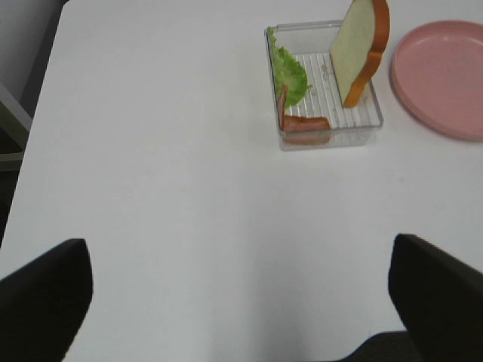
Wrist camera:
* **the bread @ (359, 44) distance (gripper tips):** 432 mm
